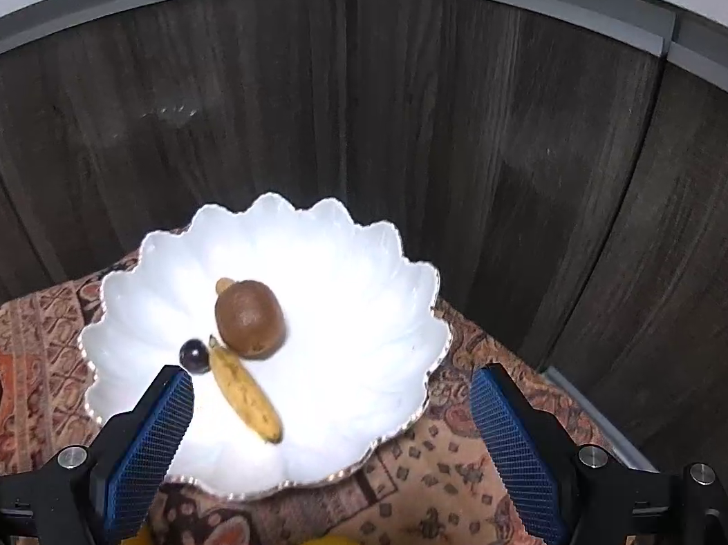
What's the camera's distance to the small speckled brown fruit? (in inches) 13.0
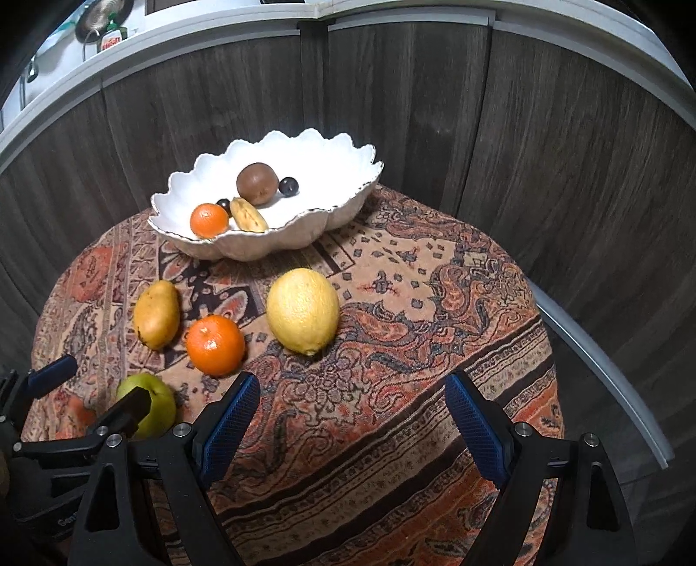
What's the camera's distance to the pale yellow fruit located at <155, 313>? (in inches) 7.2
